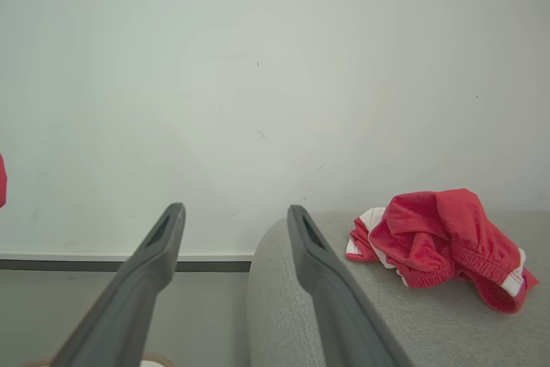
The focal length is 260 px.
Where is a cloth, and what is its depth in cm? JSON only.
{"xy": [431, 236], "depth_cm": 26.8}
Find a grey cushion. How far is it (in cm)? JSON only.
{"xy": [450, 331], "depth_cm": 23.9}
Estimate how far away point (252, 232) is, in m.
0.778
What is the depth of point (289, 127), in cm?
64.8
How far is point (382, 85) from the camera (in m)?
0.609
